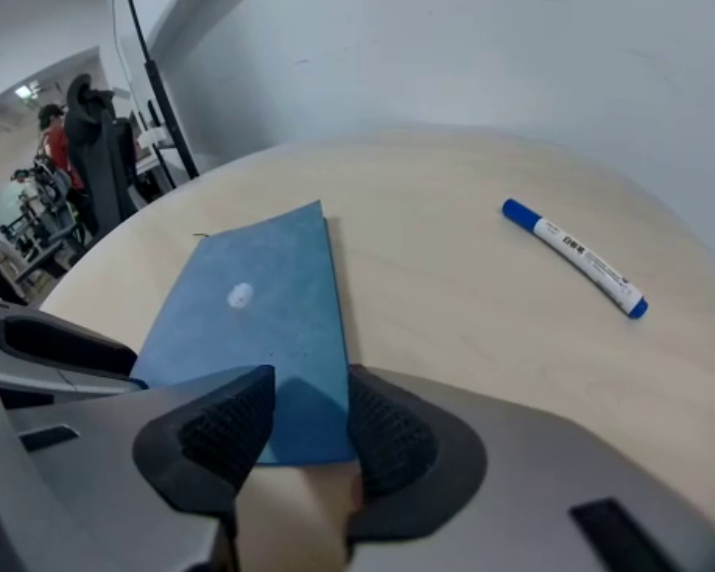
**Question:** Camera-to-point x=246, y=441 range? (Unit: centimetres) No need to be exact.
**Answer:** 8

**Question:** How far is point x=306, y=438 to point x=429, y=362? (Unit: centimetres) No need to be exact.
**Answer:** 7

**Question:** Depth reading at point x=449, y=155? (Unit: centimetres) No need to be exact.
**Answer:** 35

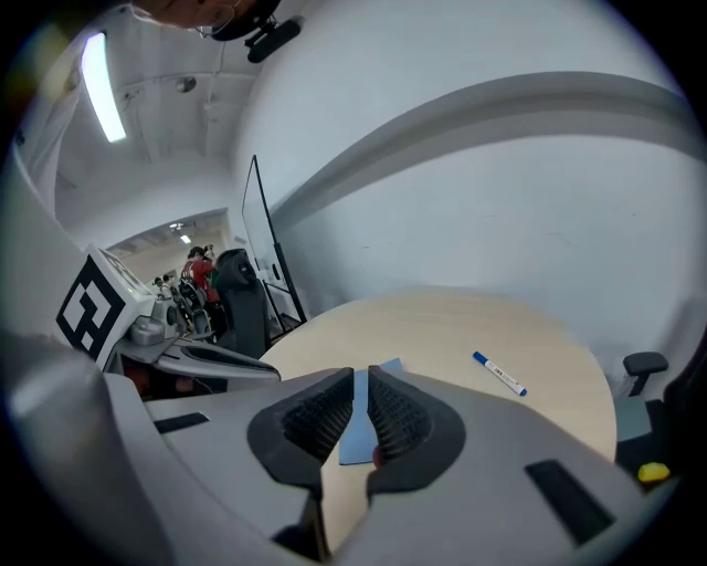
**Question:** Camera-to-point x=339, y=291 range? (Unit: centimetres) No need to be exact.
**Answer:** 143

**Question:** How far is point x=339, y=291 to point x=299, y=166? (Unit: centimetres) No need to be exact.
**Answer:** 101

**Question:** Depth reading at point x=391, y=280? (Unit: centimetres) No need to be exact.
**Answer:** 101

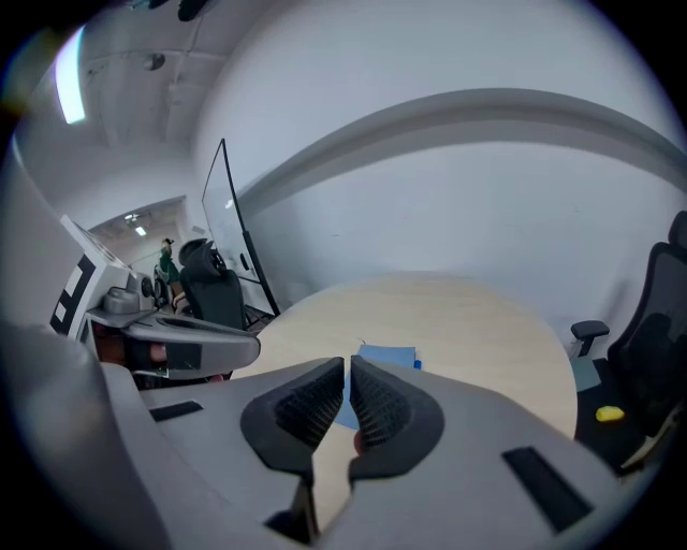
**Question:** Camera-to-point x=204, y=198 range? (Unit: centimetres) No need to be exact.
**Answer:** 131

**Question:** How far is point x=344, y=140 to point x=204, y=198? (Unit: centimetres) No need to be exact.
**Answer:** 162

**Question:** Depth reading at point x=322, y=248? (Unit: centimetres) No need to be exact.
**Answer:** 117

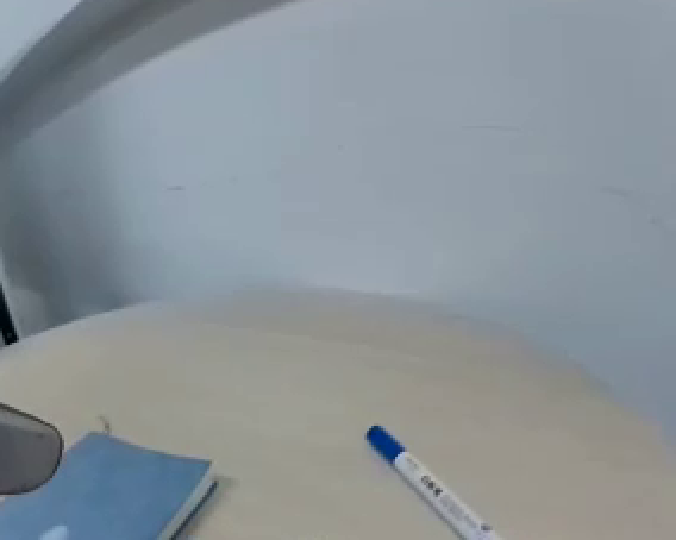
**Question:** Camera-to-point x=286, y=298 range? (Unit: centimetres) No need to be exact.
**Answer:** 71

**Question:** How far is point x=217, y=457 to point x=286, y=298? (Unit: centimetres) No need to be exact.
**Answer:** 47

**Question:** Depth reading at point x=177, y=358? (Unit: centimetres) No need to be exact.
**Answer:** 44

